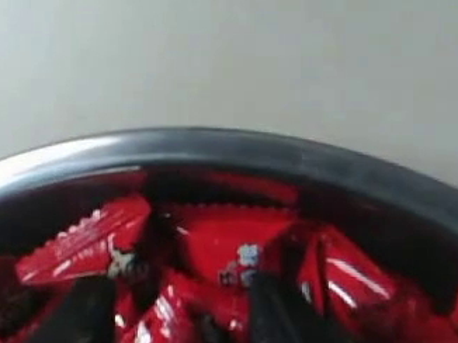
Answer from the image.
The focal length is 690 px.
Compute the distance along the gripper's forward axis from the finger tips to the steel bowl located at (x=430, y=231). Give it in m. 0.008 m.
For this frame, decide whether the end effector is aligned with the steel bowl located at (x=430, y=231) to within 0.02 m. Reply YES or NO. NO.
